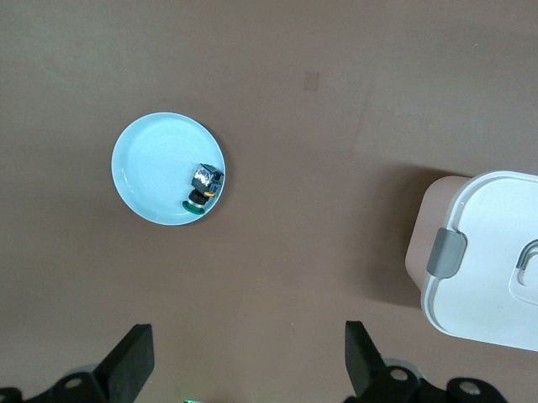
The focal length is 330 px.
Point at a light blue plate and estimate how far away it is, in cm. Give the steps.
Position in the image: (160, 150)
Edge pixels: (140, 216), (190, 119)
Apparent span = √((190 - 140)² + (216 - 119)²) = 109 px
Physical span ≈ 18.3 cm
Distance = focal length × physical span / apparent span = 330 × 18.3 / 109 = 55.4 cm
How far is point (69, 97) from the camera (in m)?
0.521
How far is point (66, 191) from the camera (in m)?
0.556
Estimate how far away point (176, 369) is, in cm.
63.8
